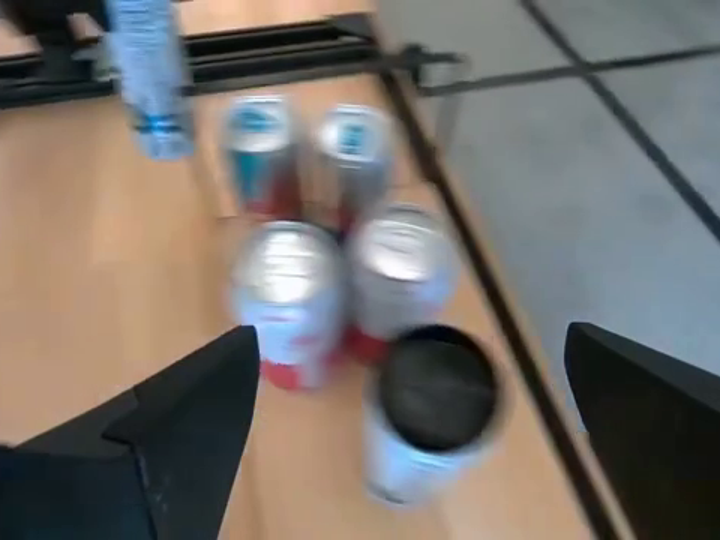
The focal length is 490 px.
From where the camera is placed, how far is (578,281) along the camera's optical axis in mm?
1389

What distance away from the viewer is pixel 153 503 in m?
0.07

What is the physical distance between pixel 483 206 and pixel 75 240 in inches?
50.00

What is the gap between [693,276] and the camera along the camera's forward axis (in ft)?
4.63

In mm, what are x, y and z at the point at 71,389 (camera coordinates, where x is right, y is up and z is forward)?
(-231, -95, 386)

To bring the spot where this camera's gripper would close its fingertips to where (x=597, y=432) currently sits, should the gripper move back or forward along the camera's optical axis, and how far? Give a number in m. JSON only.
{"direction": "back", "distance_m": 0.017}

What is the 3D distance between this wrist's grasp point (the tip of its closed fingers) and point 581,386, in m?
0.04

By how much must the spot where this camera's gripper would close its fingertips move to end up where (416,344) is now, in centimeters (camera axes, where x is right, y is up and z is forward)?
(1.3, -1.2, 9.5)

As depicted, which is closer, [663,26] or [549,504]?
[549,504]

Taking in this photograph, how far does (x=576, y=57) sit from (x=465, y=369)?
220.0 cm

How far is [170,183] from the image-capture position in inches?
20.06

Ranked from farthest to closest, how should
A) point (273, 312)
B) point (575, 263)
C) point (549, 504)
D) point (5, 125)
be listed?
point (575, 263) > point (5, 125) > point (549, 504) > point (273, 312)

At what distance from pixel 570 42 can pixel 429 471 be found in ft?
7.55

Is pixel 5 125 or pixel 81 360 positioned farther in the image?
pixel 5 125

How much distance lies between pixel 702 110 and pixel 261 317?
7.102 ft

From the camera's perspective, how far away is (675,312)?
134.3cm

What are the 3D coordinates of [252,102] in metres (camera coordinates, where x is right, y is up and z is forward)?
(-0.069, 0.107, 0.311)

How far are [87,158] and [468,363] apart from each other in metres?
0.50

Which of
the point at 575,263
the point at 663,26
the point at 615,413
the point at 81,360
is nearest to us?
the point at 615,413

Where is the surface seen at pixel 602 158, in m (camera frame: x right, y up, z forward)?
(0.835, 0.385, 1.670)

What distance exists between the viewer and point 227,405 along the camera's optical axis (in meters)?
0.09

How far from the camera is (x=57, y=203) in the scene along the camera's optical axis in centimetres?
48.9

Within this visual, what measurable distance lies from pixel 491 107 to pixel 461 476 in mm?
1710

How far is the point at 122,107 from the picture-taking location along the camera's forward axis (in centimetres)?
57.4

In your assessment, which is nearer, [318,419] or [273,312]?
[273,312]

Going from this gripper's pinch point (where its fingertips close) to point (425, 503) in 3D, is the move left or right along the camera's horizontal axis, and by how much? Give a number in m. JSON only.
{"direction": "right", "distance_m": 0.031}

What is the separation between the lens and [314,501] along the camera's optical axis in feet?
1.01
